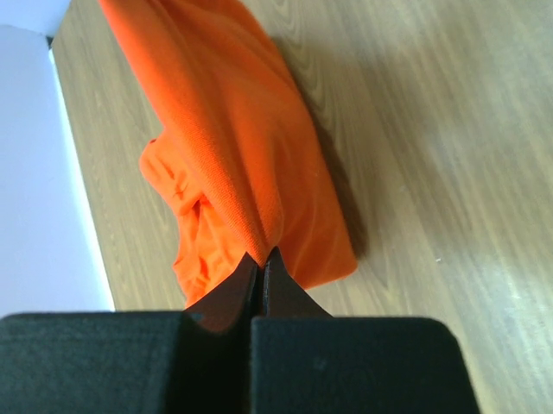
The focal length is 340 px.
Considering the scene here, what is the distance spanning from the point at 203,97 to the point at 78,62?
598 millimetres

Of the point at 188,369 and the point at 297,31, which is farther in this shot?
the point at 297,31

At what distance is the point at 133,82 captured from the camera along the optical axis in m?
0.481

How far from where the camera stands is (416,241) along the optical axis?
0.252 metres

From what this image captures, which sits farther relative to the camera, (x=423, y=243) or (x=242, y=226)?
(x=423, y=243)

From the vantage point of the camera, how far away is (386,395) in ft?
0.095

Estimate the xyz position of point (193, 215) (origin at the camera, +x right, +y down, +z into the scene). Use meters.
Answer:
(-0.101, 0.005, 0.397)

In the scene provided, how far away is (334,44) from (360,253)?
174mm

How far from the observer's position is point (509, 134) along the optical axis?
0.684 ft

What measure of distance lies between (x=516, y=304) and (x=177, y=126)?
0.754ft

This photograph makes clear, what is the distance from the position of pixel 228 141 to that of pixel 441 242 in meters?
0.178

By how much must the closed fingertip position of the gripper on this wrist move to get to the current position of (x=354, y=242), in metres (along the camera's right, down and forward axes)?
(0.070, 0.008, 0.135)

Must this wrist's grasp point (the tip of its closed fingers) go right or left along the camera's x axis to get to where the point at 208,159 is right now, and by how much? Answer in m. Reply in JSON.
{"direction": "left", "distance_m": 0.020}

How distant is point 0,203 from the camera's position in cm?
55.4

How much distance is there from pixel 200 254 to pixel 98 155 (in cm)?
32.0

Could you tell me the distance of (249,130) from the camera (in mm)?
148

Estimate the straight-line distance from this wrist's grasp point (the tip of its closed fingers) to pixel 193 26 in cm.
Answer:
12.5

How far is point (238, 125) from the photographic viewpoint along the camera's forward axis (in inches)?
5.73

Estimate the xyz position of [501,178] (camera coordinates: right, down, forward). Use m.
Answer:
(0.142, -0.021, 0.213)

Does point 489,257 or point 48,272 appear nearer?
point 489,257

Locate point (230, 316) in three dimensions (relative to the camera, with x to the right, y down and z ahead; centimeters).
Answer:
(-1.1, 2.3, 7.5)

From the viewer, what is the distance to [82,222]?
63.5 cm

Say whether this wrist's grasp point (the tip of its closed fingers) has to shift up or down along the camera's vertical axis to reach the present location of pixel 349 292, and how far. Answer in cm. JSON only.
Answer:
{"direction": "down", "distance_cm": 5.2}

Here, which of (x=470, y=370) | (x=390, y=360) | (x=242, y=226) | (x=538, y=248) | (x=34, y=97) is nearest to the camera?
(x=390, y=360)

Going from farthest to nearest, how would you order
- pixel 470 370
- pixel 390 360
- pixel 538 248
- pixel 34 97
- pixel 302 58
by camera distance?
pixel 34 97
pixel 302 58
pixel 470 370
pixel 538 248
pixel 390 360

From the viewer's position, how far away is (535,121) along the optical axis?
200 millimetres

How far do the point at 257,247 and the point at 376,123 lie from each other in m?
0.180
